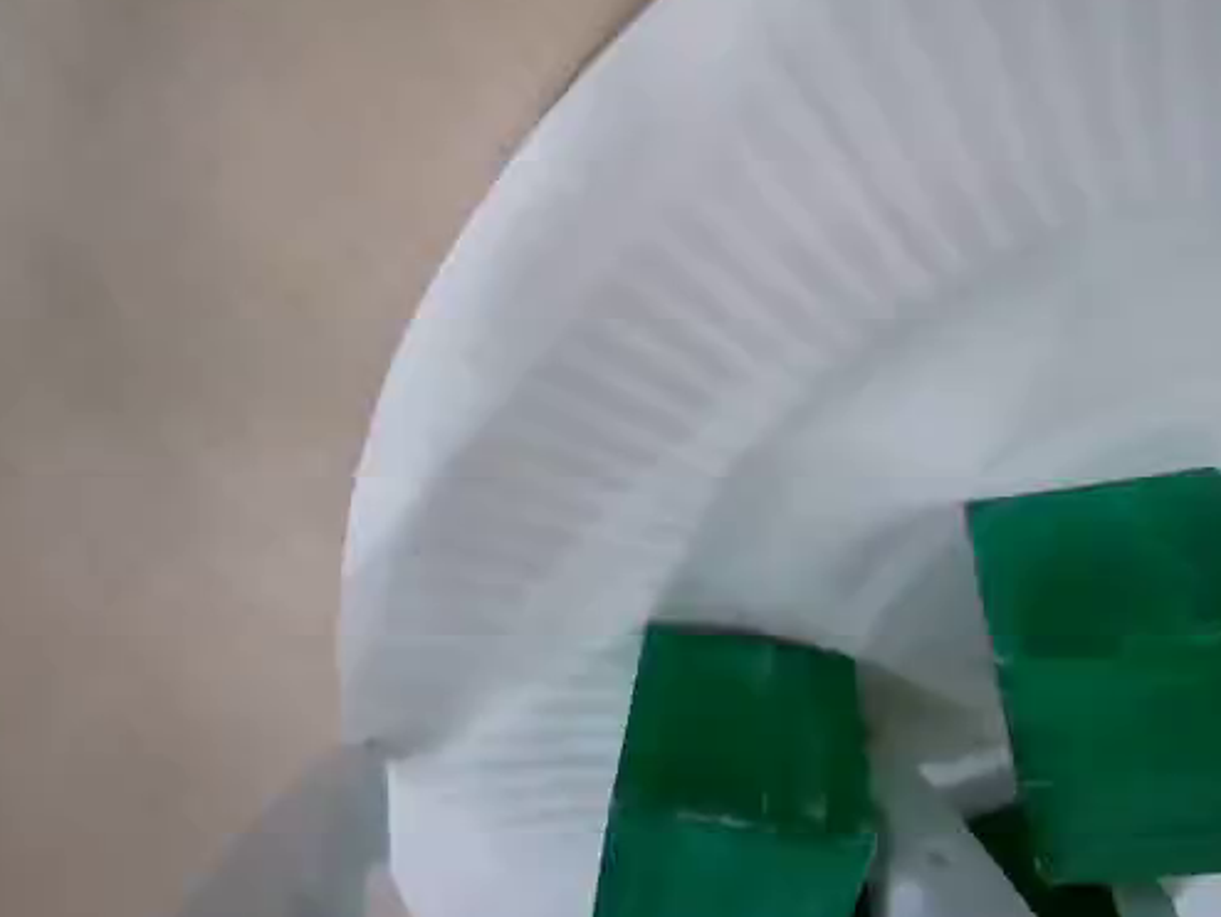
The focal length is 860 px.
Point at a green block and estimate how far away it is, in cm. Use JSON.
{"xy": [1167, 646], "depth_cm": 5.4}
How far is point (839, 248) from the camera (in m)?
0.065
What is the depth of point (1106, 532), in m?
0.066
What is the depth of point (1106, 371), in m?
0.068
